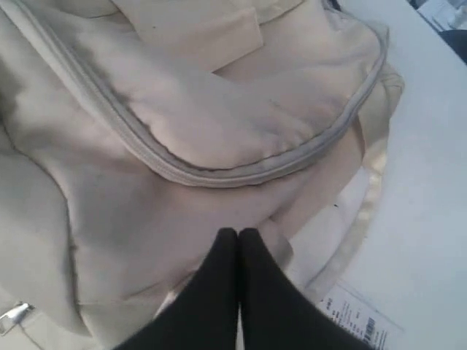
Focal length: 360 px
Input: Is the fingertip distance to the printed paper label at column 357, row 317 shorter than 200 mm? Answer yes or no.
Output: No.
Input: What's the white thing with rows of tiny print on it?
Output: It looks like a printed label or tag.
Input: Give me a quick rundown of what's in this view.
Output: A crumpled beige fabric item with thick stitched seams fills most of the frame, lying on a pale surface. The dark tips of the gripper come in from the bottom edge. A white tag with small print is at the lower right, and there's a small shiny bit at the lower left.
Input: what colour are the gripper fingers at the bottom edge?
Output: Black
